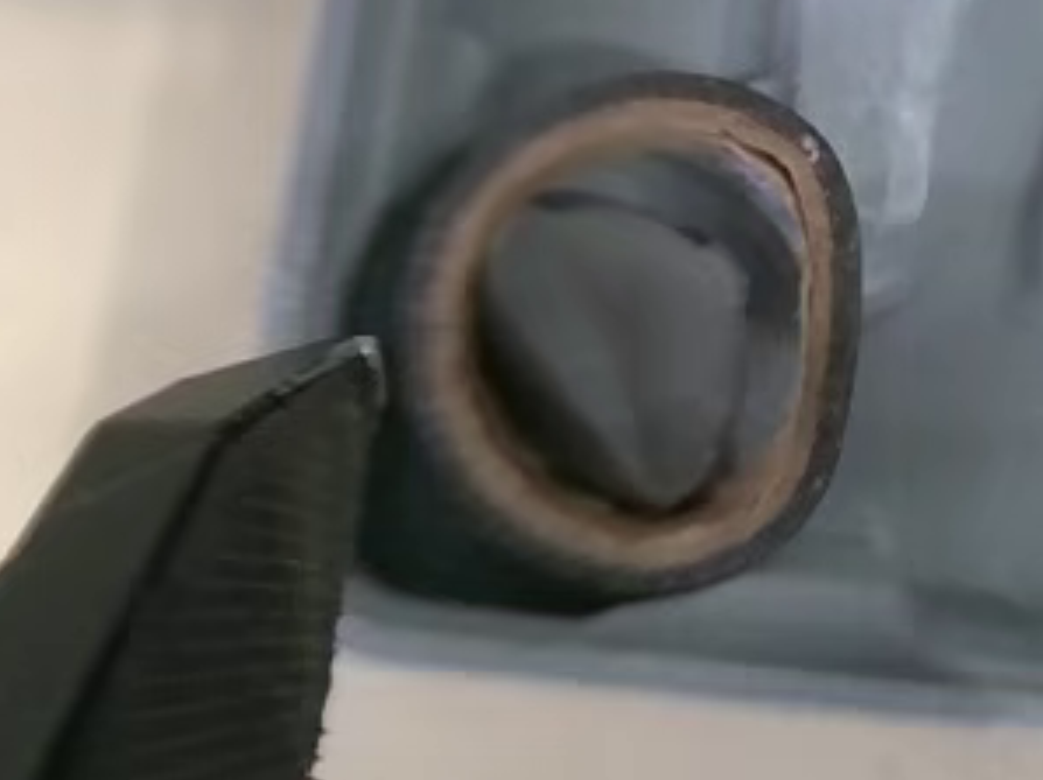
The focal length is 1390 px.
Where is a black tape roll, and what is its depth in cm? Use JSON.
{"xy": [474, 522], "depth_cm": 11.4}
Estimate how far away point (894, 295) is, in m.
0.133
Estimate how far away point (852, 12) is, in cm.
13.3
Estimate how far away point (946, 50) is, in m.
0.133
